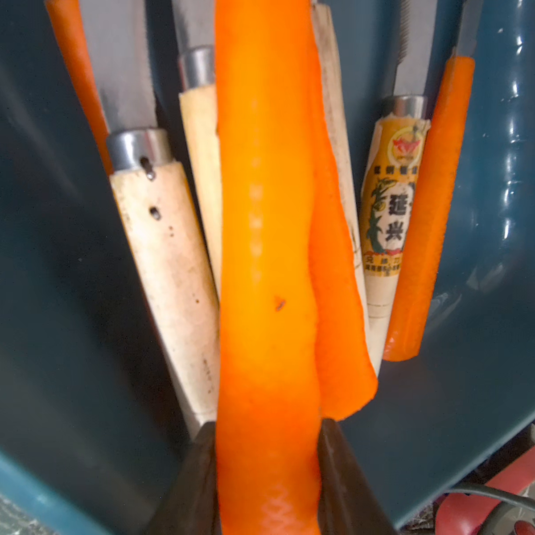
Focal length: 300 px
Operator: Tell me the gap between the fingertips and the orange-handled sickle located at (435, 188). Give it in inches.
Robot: 5.0 inches
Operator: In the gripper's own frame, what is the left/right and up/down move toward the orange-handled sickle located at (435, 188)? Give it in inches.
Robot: 3.1 inches to the right / 2.2 inches up
